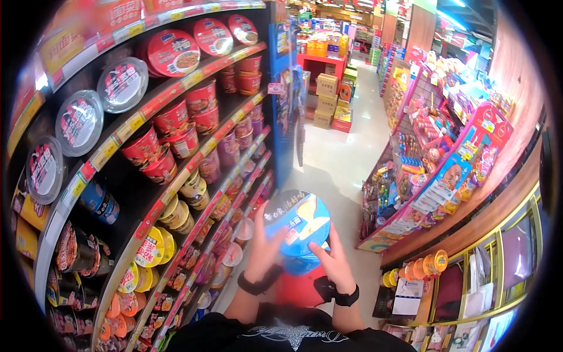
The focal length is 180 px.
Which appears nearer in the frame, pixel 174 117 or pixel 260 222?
pixel 260 222

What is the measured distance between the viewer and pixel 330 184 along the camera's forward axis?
5.974 feet

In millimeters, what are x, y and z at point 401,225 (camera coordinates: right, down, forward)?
(710, 312, 836)

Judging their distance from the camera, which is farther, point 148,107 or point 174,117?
point 174,117

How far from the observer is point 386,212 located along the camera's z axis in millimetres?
1036

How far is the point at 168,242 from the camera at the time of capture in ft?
1.762

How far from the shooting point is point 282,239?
32.6cm

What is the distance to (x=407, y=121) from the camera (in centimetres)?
107.1

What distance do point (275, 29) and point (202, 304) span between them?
165.0 cm

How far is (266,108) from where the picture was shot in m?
1.017

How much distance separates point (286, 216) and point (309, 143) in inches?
75.34

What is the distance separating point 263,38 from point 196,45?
40.4 cm

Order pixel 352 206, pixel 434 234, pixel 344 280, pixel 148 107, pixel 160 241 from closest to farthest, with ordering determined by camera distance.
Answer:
pixel 344 280, pixel 148 107, pixel 160 241, pixel 434 234, pixel 352 206

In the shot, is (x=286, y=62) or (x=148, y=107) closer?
(x=148, y=107)

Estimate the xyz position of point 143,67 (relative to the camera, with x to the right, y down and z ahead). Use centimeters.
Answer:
(-34.0, -26.2, 29.3)

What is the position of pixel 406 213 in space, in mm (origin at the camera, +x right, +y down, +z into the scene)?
(680, 220, 771)

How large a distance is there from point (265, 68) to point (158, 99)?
619mm

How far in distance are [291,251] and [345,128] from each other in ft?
7.765

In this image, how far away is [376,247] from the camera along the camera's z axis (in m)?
1.267

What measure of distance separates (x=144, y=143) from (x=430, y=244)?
58.57 inches

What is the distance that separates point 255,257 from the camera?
30.1cm

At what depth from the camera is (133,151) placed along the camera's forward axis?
14.14 inches

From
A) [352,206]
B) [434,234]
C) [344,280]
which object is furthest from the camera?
[352,206]
